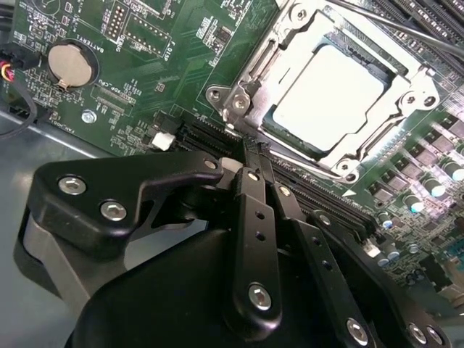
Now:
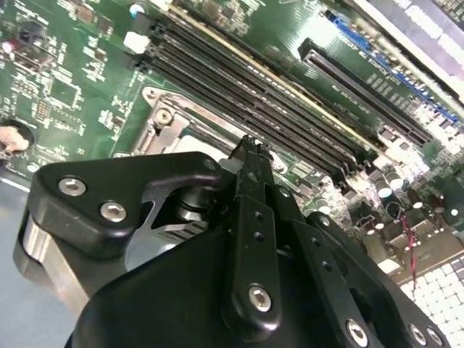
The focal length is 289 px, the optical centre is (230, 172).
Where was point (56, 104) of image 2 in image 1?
[139, 10]
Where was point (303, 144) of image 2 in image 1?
out of view
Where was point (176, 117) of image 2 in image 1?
[317, 18]
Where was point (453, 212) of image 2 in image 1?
out of view
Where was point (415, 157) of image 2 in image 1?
out of view
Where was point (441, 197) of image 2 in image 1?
out of view
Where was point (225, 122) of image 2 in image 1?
[376, 29]
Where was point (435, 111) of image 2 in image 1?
out of view
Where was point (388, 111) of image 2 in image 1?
out of view
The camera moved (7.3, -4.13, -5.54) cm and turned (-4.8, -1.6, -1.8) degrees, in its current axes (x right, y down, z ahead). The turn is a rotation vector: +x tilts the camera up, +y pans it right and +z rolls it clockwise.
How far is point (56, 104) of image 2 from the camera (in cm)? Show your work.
Match in image 1: (139, 10)
Lens distortion: small
With the camera's turn undone = (139, 10) rotated by (4.8, 1.6, 1.8) degrees = (149, -25)
Parallax in y = -25 - 104 = -129 px
Pixels from centre = -25 - 172 = -197 px
Depth = (focal length * move down - pixels from centre * move ahead) / parallax = (289 * (-4.13) - (-197) * (-5.54)) / (-129) = (-1193.57 - 1091.38) / (-129) = -2284.95 / (-129) = 17.7 cm
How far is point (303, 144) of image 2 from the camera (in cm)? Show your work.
Match in image 1: out of view, so can't triangulate
Depth by eye ~ 17.8 cm
